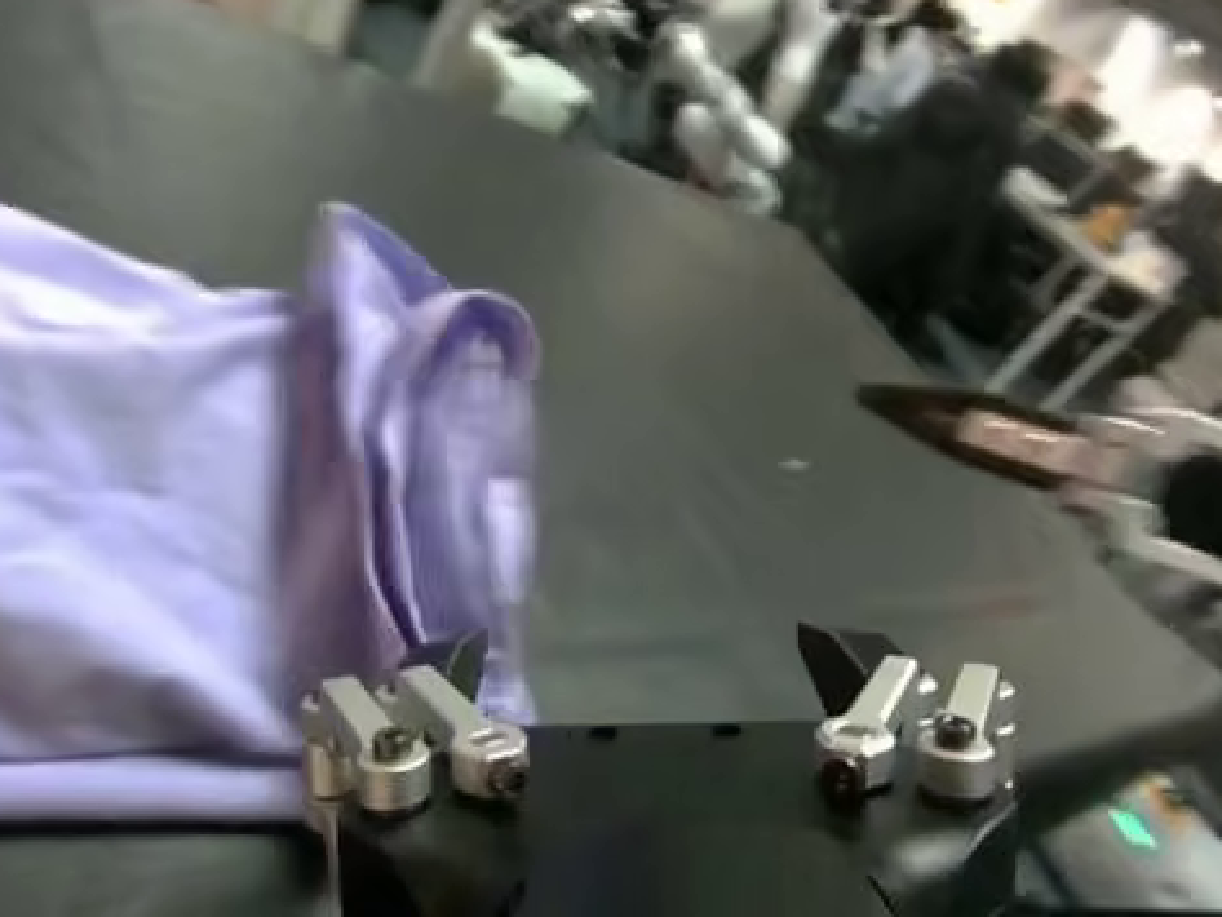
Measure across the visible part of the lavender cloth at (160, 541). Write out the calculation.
Physical span: about 15.6 cm
Edges: (160, 269), (160, 820)
Apparent span = 820 - 269 = 551 px
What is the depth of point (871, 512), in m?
0.529
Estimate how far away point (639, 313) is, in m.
0.555
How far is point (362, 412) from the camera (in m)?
0.230
